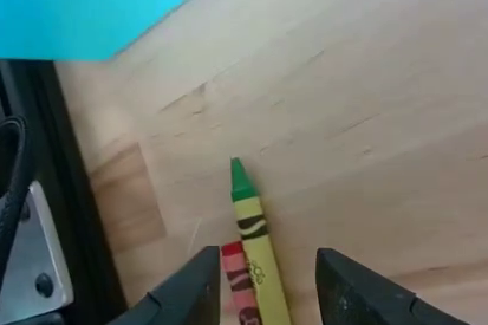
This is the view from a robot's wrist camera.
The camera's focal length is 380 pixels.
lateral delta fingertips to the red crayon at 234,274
Left: 1.0 cm.
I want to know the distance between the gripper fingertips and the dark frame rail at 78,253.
8.2 cm.
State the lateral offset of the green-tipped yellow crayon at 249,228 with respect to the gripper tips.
Left: 0.6 cm.
